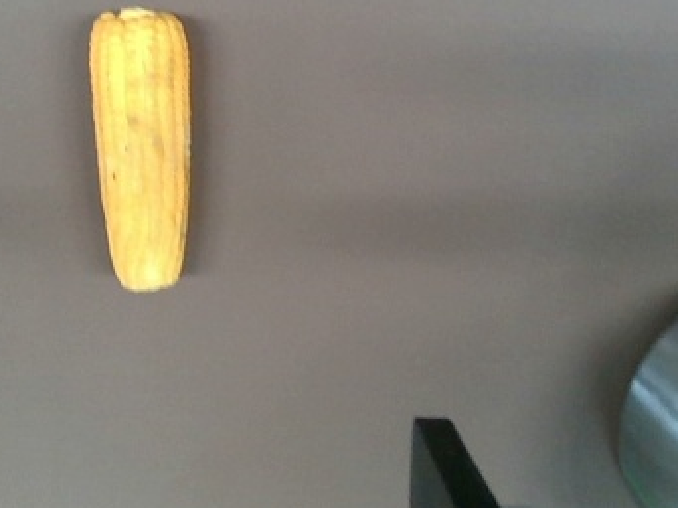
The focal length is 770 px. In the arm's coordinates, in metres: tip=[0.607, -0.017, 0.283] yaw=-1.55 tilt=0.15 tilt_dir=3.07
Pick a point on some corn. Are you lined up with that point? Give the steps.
Corn: pixel (139, 147)
Spot straight below the gripper: (226, 130)
Gap right in the picture ≈ -0.044 m
Gap up in the picture ≈ 0.003 m
Picture right, in the arm's axes = (cos(yaw), sin(yaw)) = (cos(-1.55), sin(-1.55)) = (0.021, -1.000)
Picture up, in the arm's axes = (-sin(yaw), cos(yaw)) = (1.000, 0.021)
Move = gap right × picture right + gap up × picture up = -0.044 × (0.021, -1.000) + 0.003 × (1.000, 0.021) = (0.002, 0.044) m
Target = tip + move = (0.607, -0.017) + (0.002, 0.044) = (0.609, 0.027) m
Distance to move = √(0.002² + 0.044²) = 0.044 m
Lined up (within 0.02 m)? 0.044 ≥ 0.02, so no
